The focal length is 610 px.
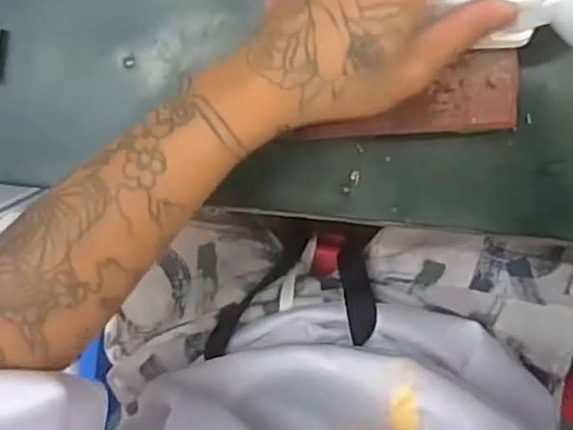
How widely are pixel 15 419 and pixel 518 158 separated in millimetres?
327

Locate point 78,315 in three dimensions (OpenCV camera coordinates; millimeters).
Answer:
(-109, 50, 319)

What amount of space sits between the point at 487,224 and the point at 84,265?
255 millimetres

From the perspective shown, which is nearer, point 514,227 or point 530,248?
point 514,227

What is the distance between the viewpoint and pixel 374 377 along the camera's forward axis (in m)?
0.437

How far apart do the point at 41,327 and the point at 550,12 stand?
0.314 meters

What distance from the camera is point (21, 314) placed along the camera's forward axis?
0.303 metres

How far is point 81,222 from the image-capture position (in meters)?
0.301

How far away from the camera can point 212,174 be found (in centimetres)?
30.3

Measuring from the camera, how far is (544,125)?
404mm

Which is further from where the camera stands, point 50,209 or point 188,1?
point 188,1

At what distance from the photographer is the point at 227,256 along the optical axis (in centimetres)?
59.4

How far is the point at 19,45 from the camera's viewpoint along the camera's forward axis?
1.346 ft

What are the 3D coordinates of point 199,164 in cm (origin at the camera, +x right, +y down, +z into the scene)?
(-4.3, -2.6, 29.9)

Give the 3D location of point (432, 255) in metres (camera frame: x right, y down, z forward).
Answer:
(0.133, 0.033, 0.590)

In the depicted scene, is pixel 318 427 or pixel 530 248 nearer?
pixel 318 427

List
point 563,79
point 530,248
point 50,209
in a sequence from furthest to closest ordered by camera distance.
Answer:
point 530,248 → point 563,79 → point 50,209

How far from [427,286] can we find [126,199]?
366 mm

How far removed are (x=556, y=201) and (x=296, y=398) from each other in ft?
0.688

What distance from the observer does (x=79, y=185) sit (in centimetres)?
30.8

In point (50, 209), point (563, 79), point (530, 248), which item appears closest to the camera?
point (50, 209)

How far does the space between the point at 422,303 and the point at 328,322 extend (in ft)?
0.349

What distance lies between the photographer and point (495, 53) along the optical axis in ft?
1.182
